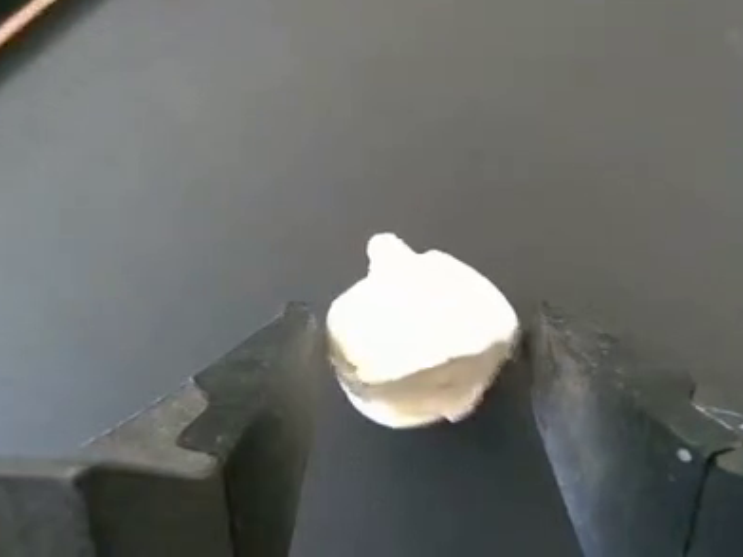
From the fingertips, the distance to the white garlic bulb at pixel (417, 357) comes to 0.3 inches.
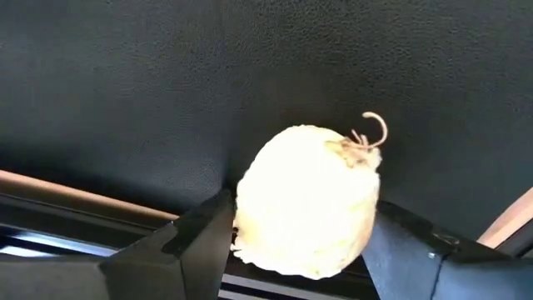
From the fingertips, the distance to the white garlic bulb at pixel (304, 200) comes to 1.0 inches.
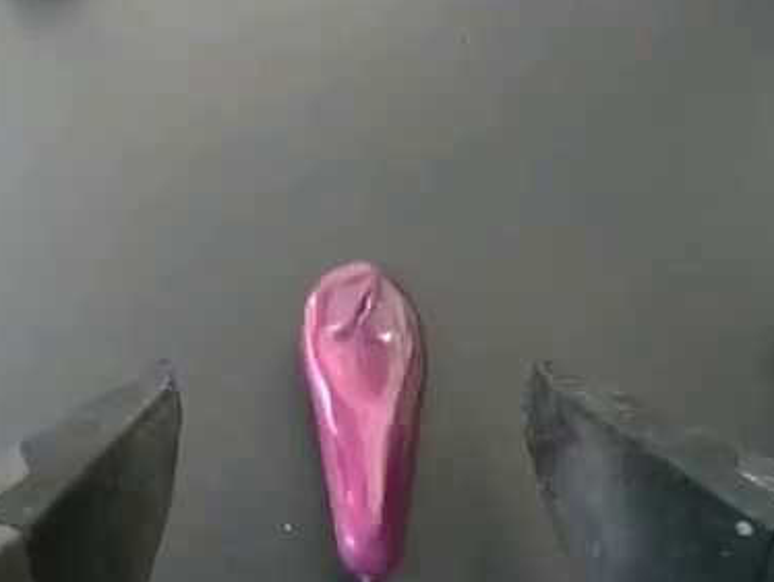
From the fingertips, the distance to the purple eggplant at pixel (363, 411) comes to 0.3 inches.
